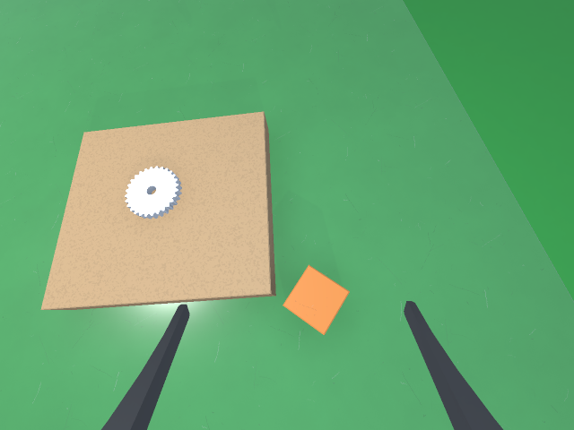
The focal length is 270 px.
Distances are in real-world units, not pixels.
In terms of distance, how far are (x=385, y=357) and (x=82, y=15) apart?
633 millimetres

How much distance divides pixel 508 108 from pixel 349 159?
5.005 ft

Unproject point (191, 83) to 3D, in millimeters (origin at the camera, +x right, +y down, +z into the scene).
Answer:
(-127, -174, 354)

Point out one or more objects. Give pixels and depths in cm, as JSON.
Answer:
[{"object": "cube", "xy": [316, 299], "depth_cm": 21.1}, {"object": "gear", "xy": [160, 198], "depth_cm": 25.3}, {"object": "box", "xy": [178, 242], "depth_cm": 24.4}]

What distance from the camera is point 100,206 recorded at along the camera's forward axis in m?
0.265

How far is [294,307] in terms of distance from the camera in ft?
0.691

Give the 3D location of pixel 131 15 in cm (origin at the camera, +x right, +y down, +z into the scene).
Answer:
(-24.1, -30.9, 41.5)

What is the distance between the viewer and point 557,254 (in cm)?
107.5

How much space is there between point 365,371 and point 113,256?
24.5 cm

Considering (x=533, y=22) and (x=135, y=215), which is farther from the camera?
(x=533, y=22)

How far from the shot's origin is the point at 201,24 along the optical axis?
39.3cm

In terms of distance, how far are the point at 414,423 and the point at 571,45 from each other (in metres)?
2.140

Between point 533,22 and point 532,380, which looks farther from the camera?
point 533,22

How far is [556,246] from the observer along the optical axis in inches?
42.76

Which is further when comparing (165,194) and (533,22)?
(533,22)

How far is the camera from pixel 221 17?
39.4 cm

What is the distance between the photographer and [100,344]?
0.252 meters

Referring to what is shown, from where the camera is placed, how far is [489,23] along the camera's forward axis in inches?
59.92
